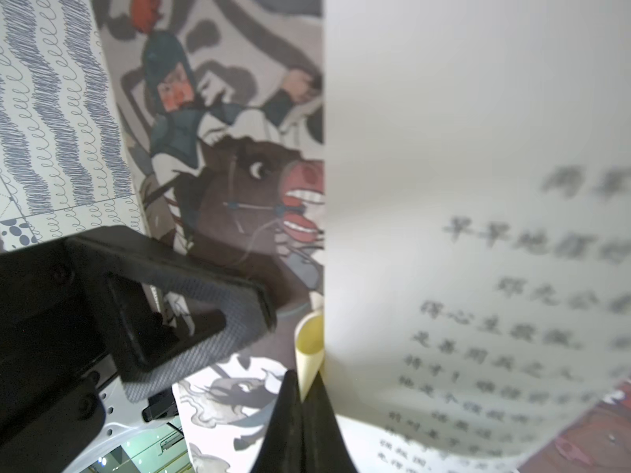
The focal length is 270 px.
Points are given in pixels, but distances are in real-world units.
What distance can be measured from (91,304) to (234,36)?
0.368ft

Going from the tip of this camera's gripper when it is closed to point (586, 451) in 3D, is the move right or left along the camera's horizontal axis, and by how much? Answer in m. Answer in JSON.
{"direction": "right", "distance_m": 0.108}

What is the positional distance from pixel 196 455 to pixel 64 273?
124 millimetres

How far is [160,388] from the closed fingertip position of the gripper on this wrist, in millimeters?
61

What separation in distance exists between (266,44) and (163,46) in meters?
0.03

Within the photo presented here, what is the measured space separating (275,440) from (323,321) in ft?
0.12

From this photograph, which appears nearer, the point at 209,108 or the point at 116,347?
the point at 209,108

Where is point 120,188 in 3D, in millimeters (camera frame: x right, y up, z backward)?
(-344, 80, -445)

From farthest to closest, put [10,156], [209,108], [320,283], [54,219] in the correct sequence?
[54,219]
[10,156]
[320,283]
[209,108]

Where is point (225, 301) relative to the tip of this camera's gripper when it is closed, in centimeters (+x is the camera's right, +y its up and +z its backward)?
(-2.4, 2.9, 1.0)

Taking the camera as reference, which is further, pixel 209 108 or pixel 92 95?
pixel 92 95

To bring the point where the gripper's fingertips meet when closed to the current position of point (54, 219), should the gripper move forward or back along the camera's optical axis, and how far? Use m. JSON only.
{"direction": "forward", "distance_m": 0.307}

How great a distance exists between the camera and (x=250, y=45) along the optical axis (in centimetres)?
6.1

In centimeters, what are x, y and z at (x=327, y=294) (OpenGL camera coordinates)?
(0.4, -1.8, -9.2)

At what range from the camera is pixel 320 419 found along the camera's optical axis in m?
0.07

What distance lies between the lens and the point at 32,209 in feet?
1.25

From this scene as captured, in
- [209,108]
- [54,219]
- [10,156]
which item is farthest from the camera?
[54,219]

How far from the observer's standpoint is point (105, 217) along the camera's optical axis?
0.45 meters

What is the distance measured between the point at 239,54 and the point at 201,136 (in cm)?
2.3

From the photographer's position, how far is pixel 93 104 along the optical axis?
14.61 inches

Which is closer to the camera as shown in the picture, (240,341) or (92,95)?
(240,341)

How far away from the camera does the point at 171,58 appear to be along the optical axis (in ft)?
0.23

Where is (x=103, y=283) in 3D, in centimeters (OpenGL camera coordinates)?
(-8.2, -1.7, -9.8)

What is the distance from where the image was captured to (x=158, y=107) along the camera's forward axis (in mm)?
74

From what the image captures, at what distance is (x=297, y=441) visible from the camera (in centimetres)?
6.6

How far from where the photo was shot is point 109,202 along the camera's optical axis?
1.454 feet

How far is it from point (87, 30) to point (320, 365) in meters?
0.49
